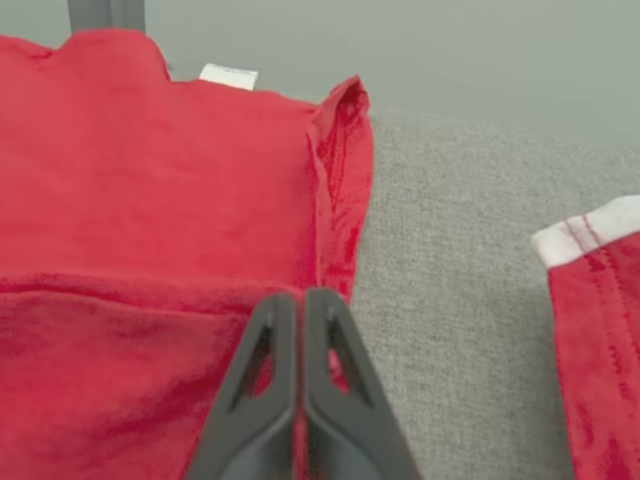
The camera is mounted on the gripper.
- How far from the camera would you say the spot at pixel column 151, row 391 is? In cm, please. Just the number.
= 14
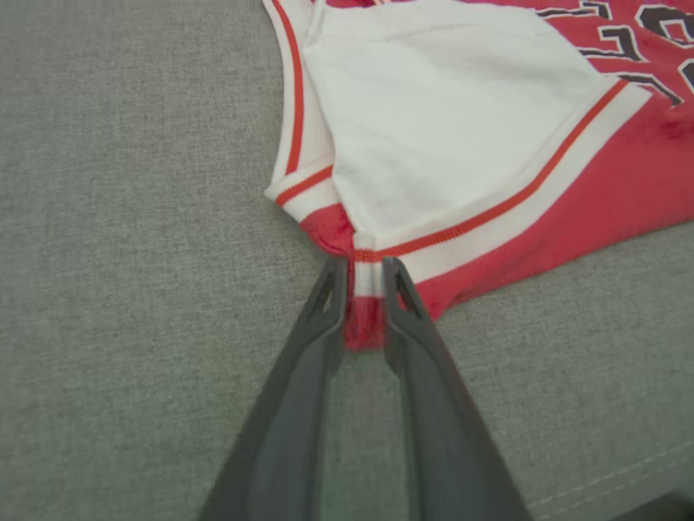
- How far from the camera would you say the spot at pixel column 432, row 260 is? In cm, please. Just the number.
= 12
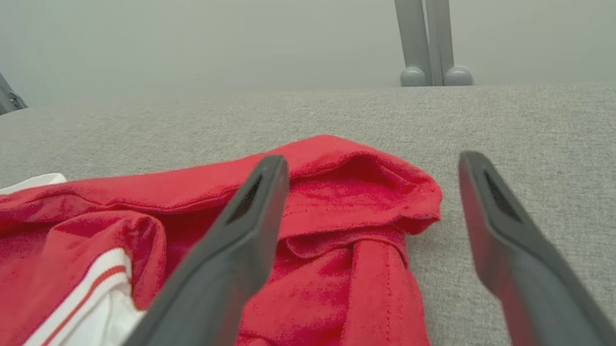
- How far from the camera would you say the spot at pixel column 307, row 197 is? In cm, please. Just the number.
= 20
